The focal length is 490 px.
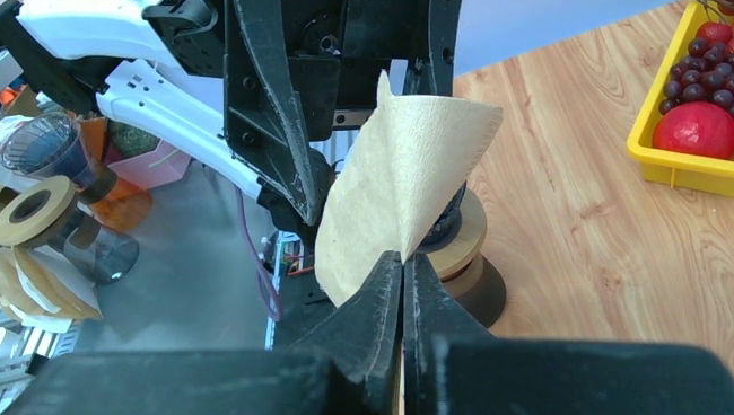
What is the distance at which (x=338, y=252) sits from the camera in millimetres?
200

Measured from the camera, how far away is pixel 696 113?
0.46 meters

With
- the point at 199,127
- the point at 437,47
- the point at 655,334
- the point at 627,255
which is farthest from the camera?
the point at 199,127

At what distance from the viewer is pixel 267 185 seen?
525 millimetres

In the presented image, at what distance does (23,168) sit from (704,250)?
89.4 centimetres

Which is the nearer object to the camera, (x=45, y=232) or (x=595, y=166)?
(x=595, y=166)

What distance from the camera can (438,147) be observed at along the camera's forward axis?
5.13 inches

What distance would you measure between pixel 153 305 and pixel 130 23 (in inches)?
18.17

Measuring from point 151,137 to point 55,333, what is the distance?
1.110 feet

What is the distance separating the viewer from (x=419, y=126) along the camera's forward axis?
129mm

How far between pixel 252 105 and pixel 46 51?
350mm

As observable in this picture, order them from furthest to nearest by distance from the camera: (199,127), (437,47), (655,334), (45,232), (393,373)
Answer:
(45,232) > (199,127) > (655,334) > (437,47) > (393,373)

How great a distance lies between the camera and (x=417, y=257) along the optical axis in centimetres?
13.6

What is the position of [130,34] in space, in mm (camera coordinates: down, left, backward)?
(-140, 190, -404)

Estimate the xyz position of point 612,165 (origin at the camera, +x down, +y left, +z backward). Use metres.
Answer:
(-0.050, -0.293, -0.554)

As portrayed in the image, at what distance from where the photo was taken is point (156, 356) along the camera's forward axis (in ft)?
0.12

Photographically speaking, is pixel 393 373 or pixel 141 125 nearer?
pixel 393 373

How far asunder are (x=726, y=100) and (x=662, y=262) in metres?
0.18

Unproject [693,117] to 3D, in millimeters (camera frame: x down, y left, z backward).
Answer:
(-90, -329, -460)

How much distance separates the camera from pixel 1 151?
0.77 meters

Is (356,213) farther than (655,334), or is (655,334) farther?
(655,334)

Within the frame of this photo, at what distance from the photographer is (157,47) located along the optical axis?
40.1 cm

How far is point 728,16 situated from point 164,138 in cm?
69.0
